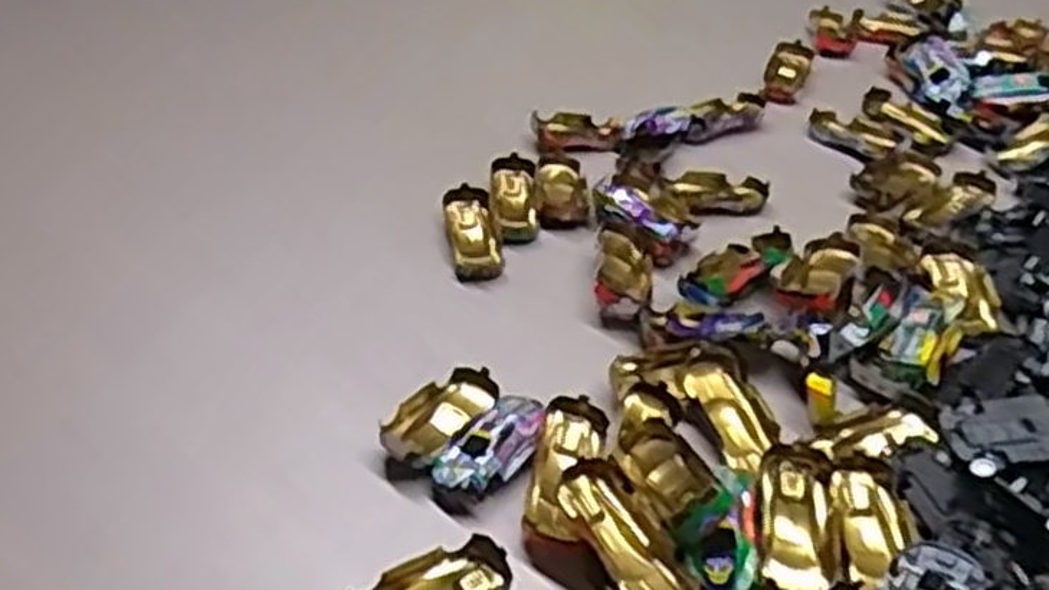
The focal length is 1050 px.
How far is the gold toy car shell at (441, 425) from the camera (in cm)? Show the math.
Endpoints: (490, 373), (387, 475)
Physical size ≈ 6.6 cm
Apparent size = √((490 - 387)² + (475 - 373)²) = 145 px
Depth = focal length × physical size / apparent size = 1050 × 6.6 / 145 = 47.8 cm
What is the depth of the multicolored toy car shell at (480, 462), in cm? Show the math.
Endpoints: (437, 503), (541, 403)
Physical size ≈ 6.2 cm
Apparent size = √((541 - 437)² + (503 - 403)²) = 144 px
Depth = focal length × physical size / apparent size = 1050 × 6.2 / 144 = 45.2 cm
